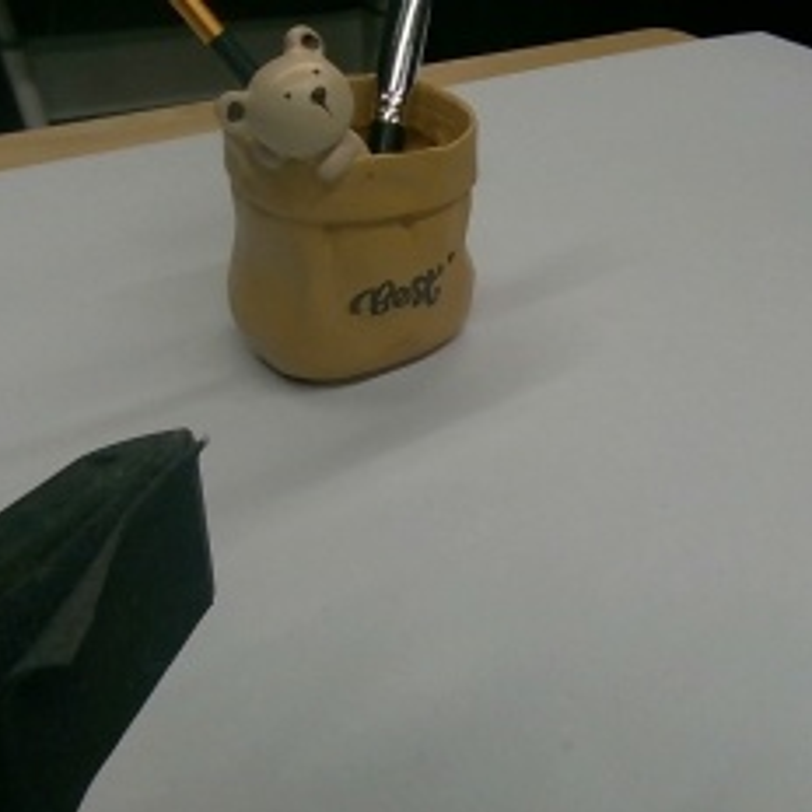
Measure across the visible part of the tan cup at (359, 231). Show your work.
Actual size ~ 7.1 cm
Endpoints: (234, 235), (462, 228)
Apparent size = sqrt((462 - 234)**2 + (235 - 228)**2) = 228 px
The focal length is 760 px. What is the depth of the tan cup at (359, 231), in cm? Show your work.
Depth = focal length * actual size / apparent size = 760 * 7.1 / 228 = 23.7 cm
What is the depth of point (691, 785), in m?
0.163
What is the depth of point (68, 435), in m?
0.228
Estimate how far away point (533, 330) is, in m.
0.287
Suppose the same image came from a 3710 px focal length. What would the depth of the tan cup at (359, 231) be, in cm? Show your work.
Depth = focal length * actual size / apparent size = 3710 * 7.1 / 228 = 115.5 cm
